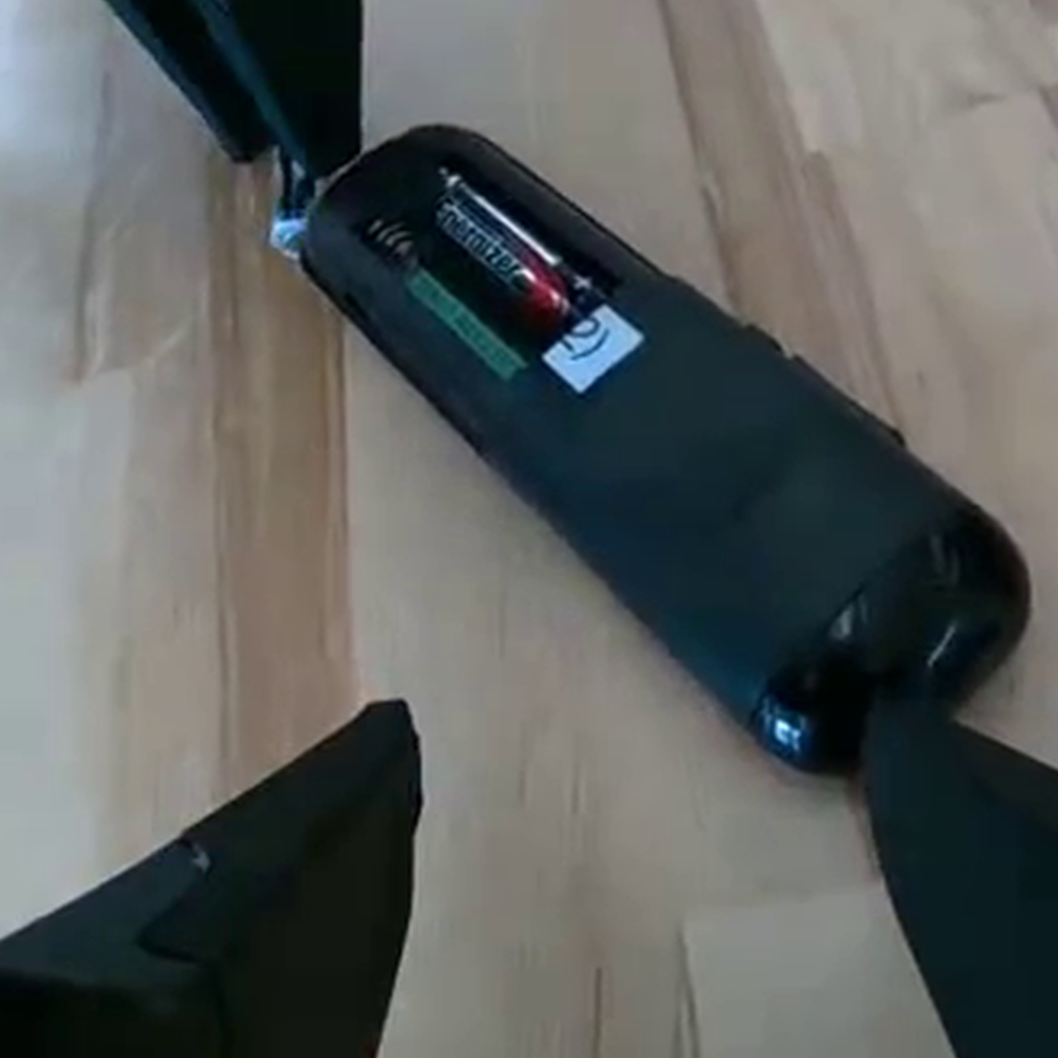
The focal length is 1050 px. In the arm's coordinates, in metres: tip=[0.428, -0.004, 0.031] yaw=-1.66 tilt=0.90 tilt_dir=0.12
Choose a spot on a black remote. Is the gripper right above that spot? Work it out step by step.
Black remote: pixel (660, 442)
Spot straight below the gripper: (704, 835)
Error right in the image ≈ 0.001 m
Error up in the image ≈ 0.047 m
Image right, in the arm's axes = (cos(yaw), sin(yaw)) = (cos(-1.66), sin(-1.66)) = (-0.089, -0.996)
Image up, in the arm's axes = (-sin(yaw), cos(yaw)) = (0.996, -0.089)
Move = error right × image right + error up × image up = 0.001 × (-0.089, -0.996) + 0.047 × (0.996, -0.089) = (0.047, -0.005) m
Goal = tip + move = (0.428, -0.004) + (0.047, -0.005) = (0.475, -0.009) m
Distance to move = √(0.047² + (-0.005)²) = 0.047 m
Lined up (within 0.02 m)? 0.047 ≥ 0.02, so no
